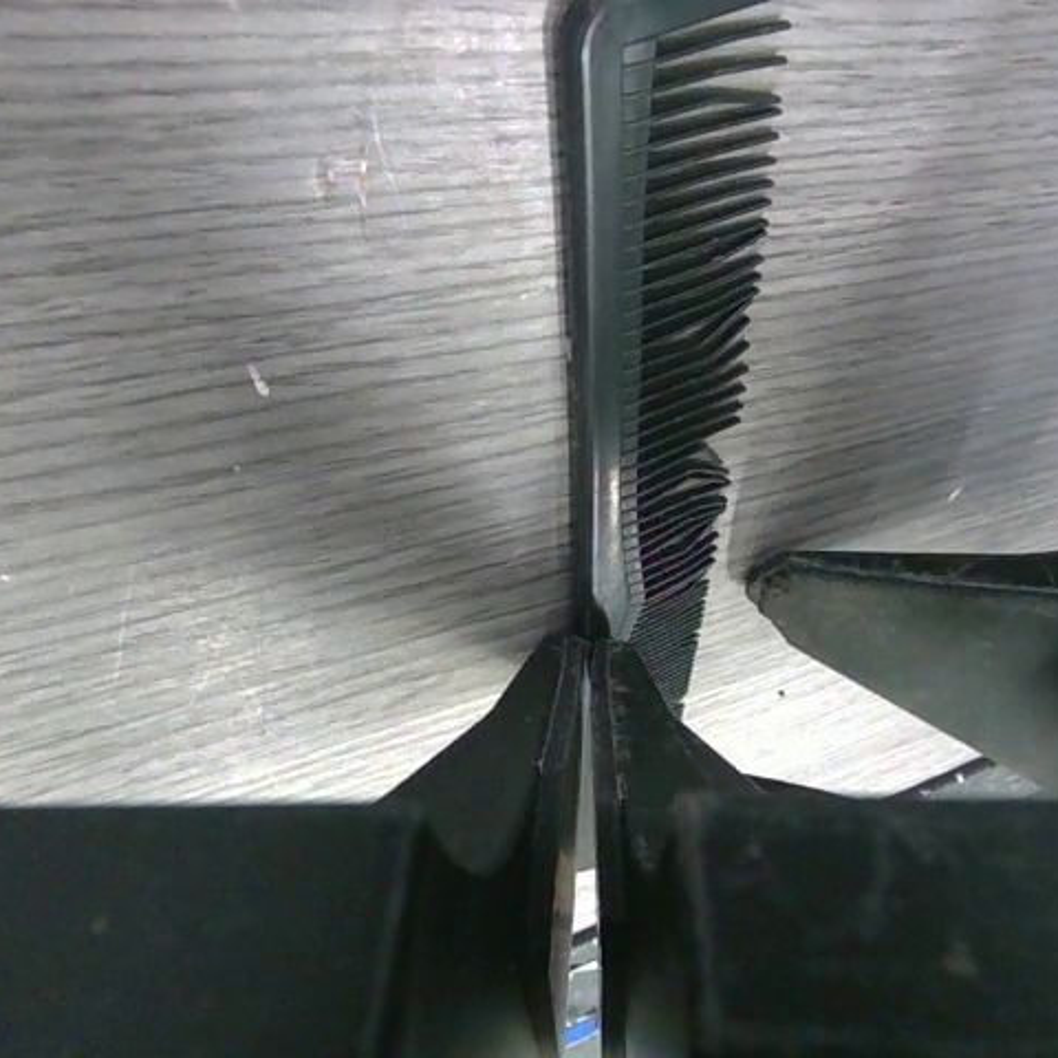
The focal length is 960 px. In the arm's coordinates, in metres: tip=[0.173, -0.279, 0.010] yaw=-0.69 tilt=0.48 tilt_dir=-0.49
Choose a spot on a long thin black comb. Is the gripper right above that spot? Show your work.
Long thin black comb: pixel (668, 111)
Spot straight below the gripper: (570, 642)
Gap right in the image ≈ 0.009 m
Gap up in the image ≈ 0.082 m
Image right, in the arm's axes = (cos(yaw), sin(yaw)) = (cos(-0.69), sin(-0.69)) = (0.771, -0.637)
Image up, in the arm's axes = (-sin(yaw), cos(yaw)) = (0.637, 0.771)
Move = gap right × image right + gap up × image up = 0.009 × (0.771, -0.637) + 0.082 × (0.637, 0.771) = (0.059, 0.057) m
Goal = tip + move = (0.173, -0.279) + (0.059, 0.057) = (0.232, -0.222) m
Distance to move = √(0.059² + 0.057²) = 0.082 m
Lined up (within 0.02 m)? 0.082 ≥ 0.02, so no
